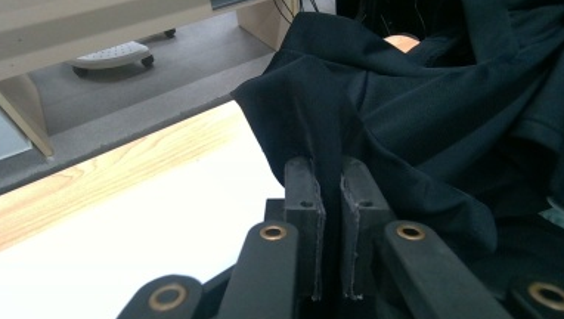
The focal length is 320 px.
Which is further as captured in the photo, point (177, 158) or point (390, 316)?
point (177, 158)

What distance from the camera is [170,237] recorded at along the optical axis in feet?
0.847

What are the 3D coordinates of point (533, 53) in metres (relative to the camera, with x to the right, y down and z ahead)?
(0.131, -0.055, 0.162)

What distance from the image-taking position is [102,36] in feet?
3.756

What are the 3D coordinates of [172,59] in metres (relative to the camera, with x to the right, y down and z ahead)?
(-0.584, -0.531, 1.723)

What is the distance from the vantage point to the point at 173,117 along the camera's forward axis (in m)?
1.379

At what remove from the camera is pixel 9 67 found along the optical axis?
41.41 inches

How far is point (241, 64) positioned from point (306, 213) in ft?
5.453

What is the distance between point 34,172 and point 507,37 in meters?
1.460

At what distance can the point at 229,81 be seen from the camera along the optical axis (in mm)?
1548

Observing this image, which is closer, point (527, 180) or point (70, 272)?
point (527, 180)

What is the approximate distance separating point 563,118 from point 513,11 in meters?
0.070

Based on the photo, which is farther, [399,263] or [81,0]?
[81,0]

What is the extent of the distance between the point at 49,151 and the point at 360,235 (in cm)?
147.5

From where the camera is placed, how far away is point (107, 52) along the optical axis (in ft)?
5.199

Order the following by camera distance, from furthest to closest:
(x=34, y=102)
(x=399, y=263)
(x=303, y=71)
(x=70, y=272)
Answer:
(x=34, y=102)
(x=70, y=272)
(x=303, y=71)
(x=399, y=263)

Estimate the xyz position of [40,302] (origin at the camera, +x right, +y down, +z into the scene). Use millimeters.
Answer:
(-171, 101, 228)

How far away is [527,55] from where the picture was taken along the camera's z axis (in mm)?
162

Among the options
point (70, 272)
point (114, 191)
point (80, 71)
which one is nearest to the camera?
point (70, 272)

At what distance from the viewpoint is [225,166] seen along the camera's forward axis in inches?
12.21

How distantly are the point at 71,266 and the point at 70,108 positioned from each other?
149.0 cm

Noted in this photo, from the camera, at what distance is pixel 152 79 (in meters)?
1.595

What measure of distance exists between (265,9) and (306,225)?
5.709ft
